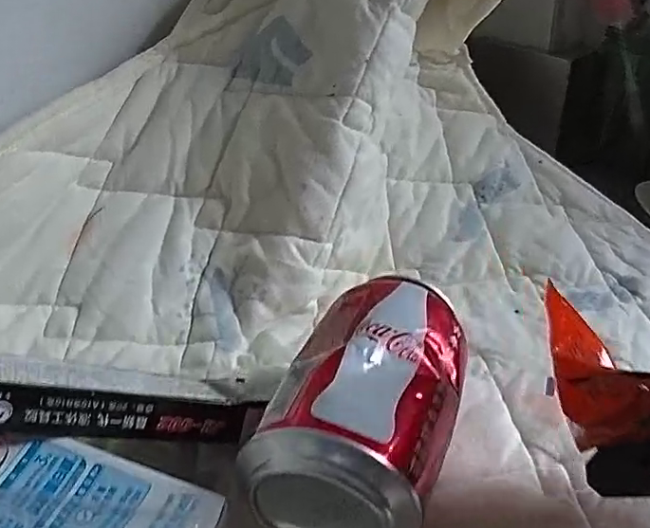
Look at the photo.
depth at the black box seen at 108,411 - 19.5 cm
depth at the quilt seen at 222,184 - 31.6 cm
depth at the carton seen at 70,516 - 16.0 cm
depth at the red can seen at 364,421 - 17.2 cm
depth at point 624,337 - 31.8 cm
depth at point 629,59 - 58.4 cm
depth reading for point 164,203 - 31.0 cm
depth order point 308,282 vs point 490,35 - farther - point 490,35
